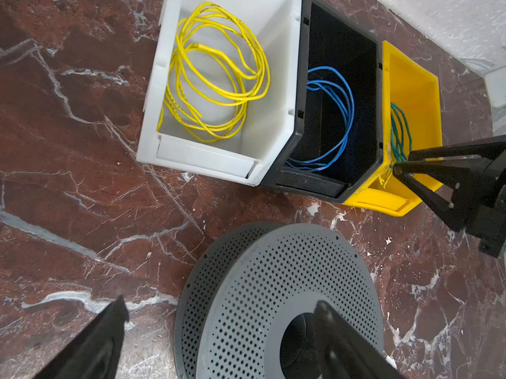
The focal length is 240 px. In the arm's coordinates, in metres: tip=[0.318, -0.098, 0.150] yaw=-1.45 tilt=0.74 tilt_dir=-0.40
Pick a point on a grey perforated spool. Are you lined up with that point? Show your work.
Grey perforated spool: pixel (247, 280)
Where the gripper would land if it went straight down: (153, 262)
Error right in the image ≈ 0.061 m
Error up in the image ≈ -0.007 m
Image right, in the arm's axes = (cos(yaw), sin(yaw)) = (cos(-1.45), sin(-1.45)) = (0.121, -0.993)
Image up, in the arm's axes = (-sin(yaw), cos(yaw)) = (0.993, 0.121)
Move = error right · image right + error up · image up = 0.061 · (0.121, -0.993) + (-0.007) · (0.993, 0.121) = (0.000, -0.061) m
New position = tip + move = (0.318, -0.098) + (0.000, -0.061) = (0.318, -0.159) m
Length of the move = √(0.000² + (-0.061)²) = 0.061 m
Lined up (within 0.02 m)? 0.061 ≥ 0.02, so no
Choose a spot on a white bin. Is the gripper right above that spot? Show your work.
White bin: pixel (280, 62)
Where the gripper would land if it went straight down: (153, 262)
Error right in the image ≈ 0.100 m
Error up in the image ≈ 0.175 m
Image right, in the arm's axes = (cos(yaw), sin(yaw)) = (cos(-1.45), sin(-1.45)) = (0.121, -0.993)
Image up, in the arm's axes = (-sin(yaw), cos(yaw)) = (0.993, 0.121)
Move = error right · image right + error up · image up = 0.100 · (0.121, -0.993) + 0.175 · (0.993, 0.121) = (0.186, -0.078) m
New position = tip + move = (0.318, -0.098) + (0.186, -0.078) = (0.504, -0.176) m
Length of the move = √(0.186² + (-0.078)²) = 0.202 m
Lined up (within 0.02 m)? 0.202 ≥ 0.02, so no
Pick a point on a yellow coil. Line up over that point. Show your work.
Yellow coil: pixel (264, 76)
Where the gripper would land if it went straight down: (153, 262)
Error right in the image ≈ 0.095 m
Error up in the image ≈ 0.171 m
Image right, in the arm's axes = (cos(yaw), sin(yaw)) = (cos(-1.45), sin(-1.45)) = (0.121, -0.993)
Image up, in the arm's axes = (-sin(yaw), cos(yaw)) = (0.993, 0.121)
Move = error right · image right + error up · image up = 0.095 · (0.121, -0.993) + 0.171 · (0.993, 0.121) = (0.181, -0.074) m
New position = tip + move = (0.318, -0.098) + (0.181, -0.074) = (0.499, -0.172) m
Length of the move = √(0.181² + (-0.074)²) = 0.196 m
Lined up to begin with (within 0.02 m)? 0.196 ≥ 0.02, so no
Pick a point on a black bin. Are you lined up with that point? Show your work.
Black bin: pixel (338, 36)
Where the gripper would land if it went straight down: (153, 262)
Error right in the image ≈ 0.185 m
Error up in the image ≈ 0.228 m
Image right, in the arm's axes = (cos(yaw), sin(yaw)) = (cos(-1.45), sin(-1.45)) = (0.121, -0.993)
Image up, in the arm's axes = (-sin(yaw), cos(yaw)) = (0.993, 0.121)
Move = error right · image right + error up · image up = 0.185 · (0.121, -0.993) + 0.228 · (0.993, 0.121) = (0.249, -0.156) m
New position = tip + move = (0.318, -0.098) + (0.249, -0.156) = (0.567, -0.254) m
Length of the move = √(0.249² + (-0.156)²) = 0.294 m
Lined up (within 0.02 m)? 0.294 ≥ 0.02, so no
